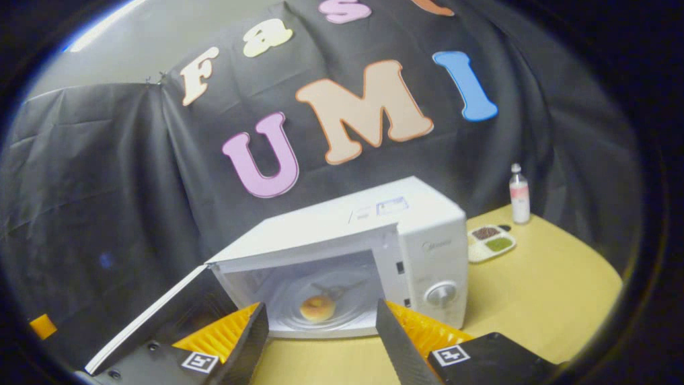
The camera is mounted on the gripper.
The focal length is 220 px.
[request] Estimate depth: pixel (x=307, y=172). I need it in mm. No need to be exact.
[reply] 707
[request] Of pixel (x=330, y=355) and pixel (x=261, y=121), which one is farther from the camera?
[reply] pixel (x=261, y=121)
[request] Could you estimate how far pixel (x=487, y=256) is from the camera? I need it in mm. No need to be exact.
[reply] 424
[request] What's the camera's distance to pixel (x=196, y=343)? I need it in mm. No need to be exact.
[reply] 62
